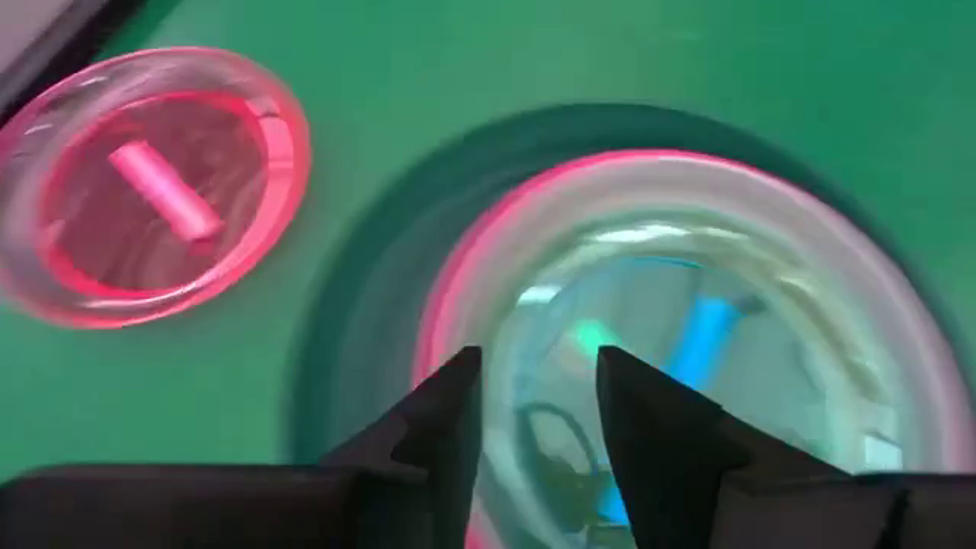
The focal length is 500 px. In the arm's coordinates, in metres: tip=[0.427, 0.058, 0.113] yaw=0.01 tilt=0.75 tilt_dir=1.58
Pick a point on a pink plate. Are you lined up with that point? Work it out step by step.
Pink plate: at (95, 206)
Going straight down, the gripper lands at: (515, 426)
Error right in the picture ≈ -0.219 m
Error up in the picture ≈ 0.111 m
Picture right, in the arm's axes = (cos(yaw), sin(yaw)) = (cos(0.01), sin(0.01)) = (1.000, 0.010)
Picture up, in the arm's axes = (-sin(yaw), cos(yaw)) = (-0.010, 1.000)
Move = error right * picture right + error up * picture up = -0.219 * (1.000, 0.010) + 0.111 * (-0.010, 1.000) = (-0.220, 0.109) m
Target = tip + move = (0.427, 0.058) + (-0.220, 0.109) = (0.207, 0.167) m
Length of the move = sqrt((-0.220)^2 + 0.109^2) = 0.246 m
Lined up (within 0.02 m)? 0.246 >= 0.02, so no
